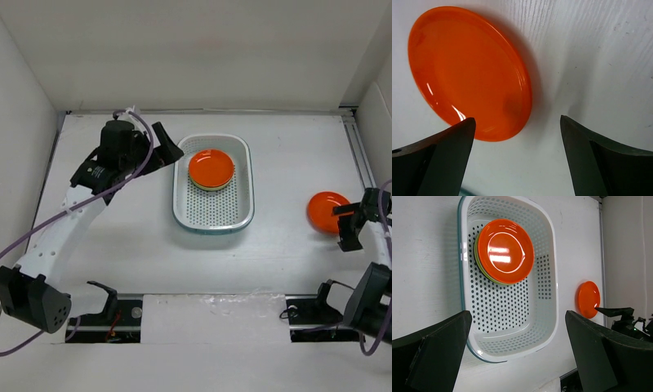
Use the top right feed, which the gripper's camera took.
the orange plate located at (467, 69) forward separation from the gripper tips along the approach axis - 0.05 metres
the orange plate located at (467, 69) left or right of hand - left
